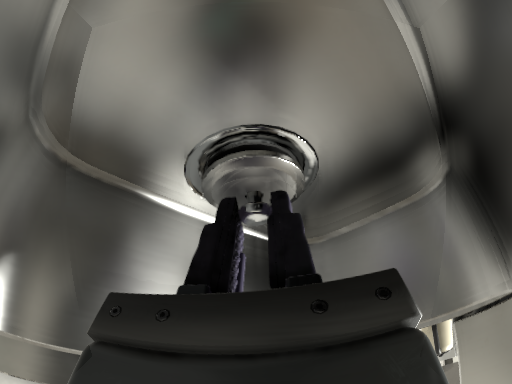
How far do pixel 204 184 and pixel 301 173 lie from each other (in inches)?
2.33

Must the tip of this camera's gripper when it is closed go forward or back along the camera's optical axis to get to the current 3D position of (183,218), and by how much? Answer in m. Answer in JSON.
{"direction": "forward", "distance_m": 0.038}

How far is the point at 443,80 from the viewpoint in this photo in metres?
0.084

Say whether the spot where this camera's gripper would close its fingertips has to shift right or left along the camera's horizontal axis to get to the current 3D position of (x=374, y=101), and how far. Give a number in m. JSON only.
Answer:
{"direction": "right", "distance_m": 0.064}

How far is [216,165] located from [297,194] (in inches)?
2.35

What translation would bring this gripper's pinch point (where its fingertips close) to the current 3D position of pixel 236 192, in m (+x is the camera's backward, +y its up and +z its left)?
(0.003, 0.013, 0.013)

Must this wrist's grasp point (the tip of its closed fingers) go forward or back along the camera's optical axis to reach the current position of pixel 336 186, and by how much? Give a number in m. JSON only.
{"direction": "forward", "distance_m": 0.029}

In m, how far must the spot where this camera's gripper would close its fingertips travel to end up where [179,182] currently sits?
0.059

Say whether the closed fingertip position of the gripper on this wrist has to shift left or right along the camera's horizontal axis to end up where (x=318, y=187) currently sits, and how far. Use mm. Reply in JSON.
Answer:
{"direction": "right", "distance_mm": 48}

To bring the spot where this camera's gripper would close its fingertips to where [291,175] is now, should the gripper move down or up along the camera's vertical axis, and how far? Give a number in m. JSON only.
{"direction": "up", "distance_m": 0.023}

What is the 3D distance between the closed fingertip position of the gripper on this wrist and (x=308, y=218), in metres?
0.089

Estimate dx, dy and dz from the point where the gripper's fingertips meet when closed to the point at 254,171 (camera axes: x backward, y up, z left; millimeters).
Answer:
(18, 25, 1)

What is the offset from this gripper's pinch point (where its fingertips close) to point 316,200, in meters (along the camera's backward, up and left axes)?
(-0.045, 0.006, -0.050)

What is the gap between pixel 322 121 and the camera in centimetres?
12.6

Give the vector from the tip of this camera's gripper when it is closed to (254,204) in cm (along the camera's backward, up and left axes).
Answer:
(1.4, 0.6, 0.1)

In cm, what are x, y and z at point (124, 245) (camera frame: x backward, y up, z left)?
(-14.6, -3.7, 9.0)

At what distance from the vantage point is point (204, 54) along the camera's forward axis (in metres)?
0.090

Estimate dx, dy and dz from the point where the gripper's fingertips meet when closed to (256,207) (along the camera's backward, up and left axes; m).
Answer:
(0.015, 0.005, 0.000)

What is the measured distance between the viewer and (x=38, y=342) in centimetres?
7.9

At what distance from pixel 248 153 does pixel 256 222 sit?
4.2cm
